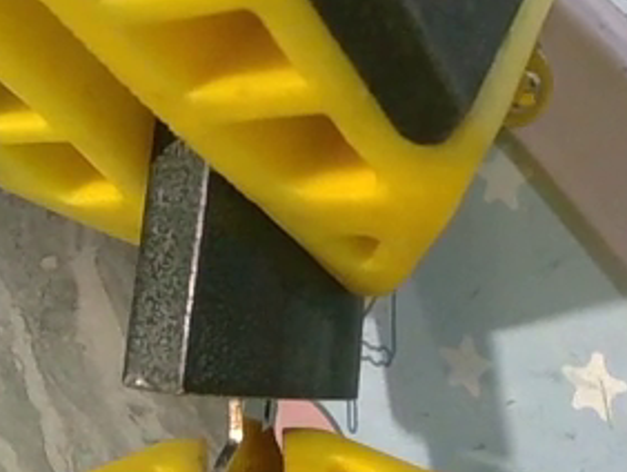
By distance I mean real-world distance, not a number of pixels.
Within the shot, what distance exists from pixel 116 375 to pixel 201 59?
81 millimetres

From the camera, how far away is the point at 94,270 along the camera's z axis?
141mm

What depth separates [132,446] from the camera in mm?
127

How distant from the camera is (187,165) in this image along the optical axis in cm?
8.0

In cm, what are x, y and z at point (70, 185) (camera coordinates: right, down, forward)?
(-2.6, -0.5, 9.0)

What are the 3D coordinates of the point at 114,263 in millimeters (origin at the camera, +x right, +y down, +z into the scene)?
(-33, 5, 144)

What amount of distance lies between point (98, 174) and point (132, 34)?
1.37 inches

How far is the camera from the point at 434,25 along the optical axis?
55 millimetres

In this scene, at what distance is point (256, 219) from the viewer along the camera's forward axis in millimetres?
83

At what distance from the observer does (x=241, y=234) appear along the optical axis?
0.08m

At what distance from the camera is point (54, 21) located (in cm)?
6.7

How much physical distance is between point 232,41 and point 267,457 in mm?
47

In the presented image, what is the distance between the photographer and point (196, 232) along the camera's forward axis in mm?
79

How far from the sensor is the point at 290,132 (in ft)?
0.23

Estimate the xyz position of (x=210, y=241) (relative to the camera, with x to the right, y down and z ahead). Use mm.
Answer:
(-9, 0, 79)

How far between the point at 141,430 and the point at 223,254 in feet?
0.19
